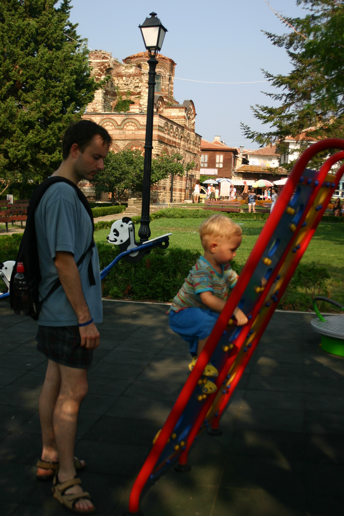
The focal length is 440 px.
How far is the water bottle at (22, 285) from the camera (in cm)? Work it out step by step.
Edges: (20, 262), (21, 313)
Real size ~ 27.2 cm
Size in the image = sqrt((21 - 20)**2 + (313 - 262)**2) = 51 px
Depth = focal length * real size / size in the image = 440 * 27.2 / 51 = 234.7 cm
